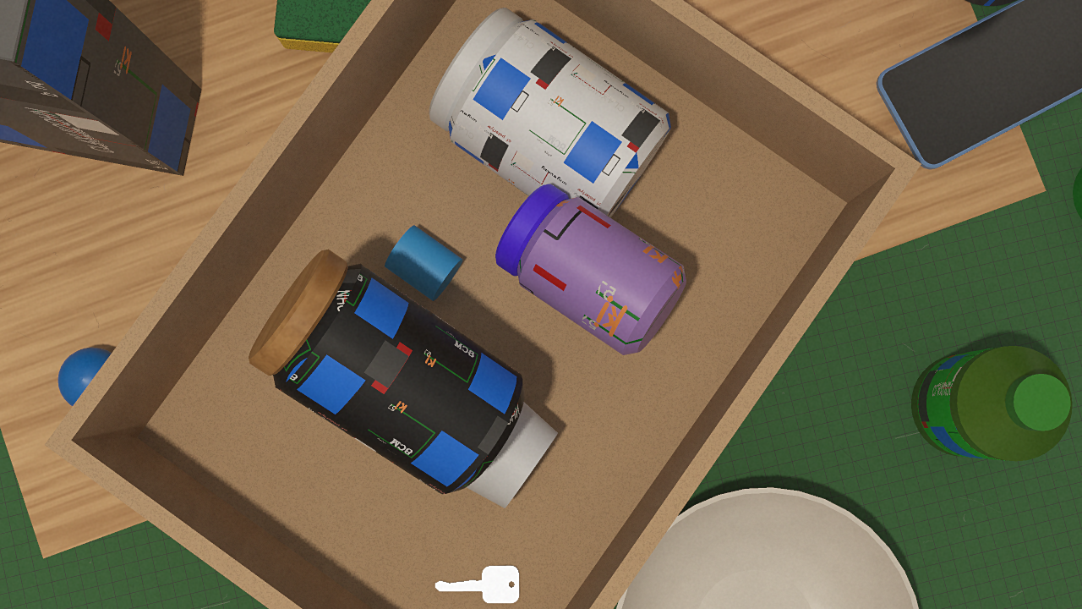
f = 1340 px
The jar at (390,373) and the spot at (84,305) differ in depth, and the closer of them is the jar at (390,373).
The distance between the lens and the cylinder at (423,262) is 81.6cm.
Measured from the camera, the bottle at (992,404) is 73.0cm away.
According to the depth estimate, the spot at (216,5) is 86.6cm from the camera.
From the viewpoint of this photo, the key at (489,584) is 82.8cm away.
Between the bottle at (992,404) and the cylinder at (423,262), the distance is 33.9cm.
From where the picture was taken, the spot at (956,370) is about 77.0cm away.
